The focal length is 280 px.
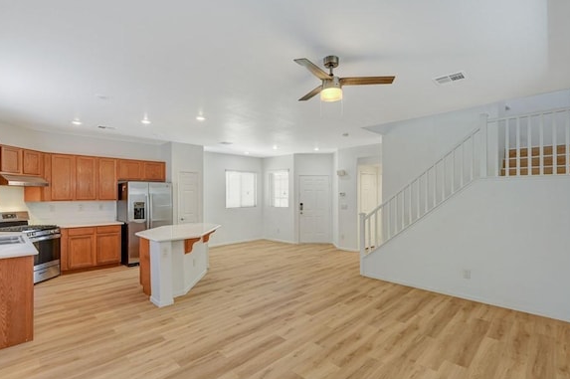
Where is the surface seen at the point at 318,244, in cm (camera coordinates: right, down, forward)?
(98, 162, 818)

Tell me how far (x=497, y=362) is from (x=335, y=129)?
13.2ft

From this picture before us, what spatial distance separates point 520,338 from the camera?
9.44 ft

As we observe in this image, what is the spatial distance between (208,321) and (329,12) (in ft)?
10.6

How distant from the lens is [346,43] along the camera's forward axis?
234 cm

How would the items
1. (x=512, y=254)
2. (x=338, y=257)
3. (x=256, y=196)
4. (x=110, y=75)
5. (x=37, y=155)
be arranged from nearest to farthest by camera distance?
1. (x=110, y=75)
2. (x=512, y=254)
3. (x=37, y=155)
4. (x=338, y=257)
5. (x=256, y=196)

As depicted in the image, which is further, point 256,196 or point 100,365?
point 256,196

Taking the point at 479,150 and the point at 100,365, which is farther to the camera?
the point at 479,150

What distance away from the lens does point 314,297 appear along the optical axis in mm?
3966

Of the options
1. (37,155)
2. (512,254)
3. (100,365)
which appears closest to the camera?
(100,365)

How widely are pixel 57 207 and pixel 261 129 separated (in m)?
4.28

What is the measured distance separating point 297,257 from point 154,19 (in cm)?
545

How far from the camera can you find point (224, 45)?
2349 millimetres

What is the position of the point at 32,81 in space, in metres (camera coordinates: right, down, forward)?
(-2.75, -1.18, 3.01)

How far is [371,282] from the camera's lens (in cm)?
471

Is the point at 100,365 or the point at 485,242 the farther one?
the point at 485,242

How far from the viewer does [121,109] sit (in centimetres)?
402

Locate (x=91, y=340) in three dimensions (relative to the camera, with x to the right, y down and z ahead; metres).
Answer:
(-1.97, 1.53, 2.75)

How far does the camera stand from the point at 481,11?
1956 millimetres

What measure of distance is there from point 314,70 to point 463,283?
368 centimetres

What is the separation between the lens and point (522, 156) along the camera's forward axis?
4664 millimetres

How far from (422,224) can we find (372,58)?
2.84 m

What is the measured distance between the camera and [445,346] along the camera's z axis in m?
2.71
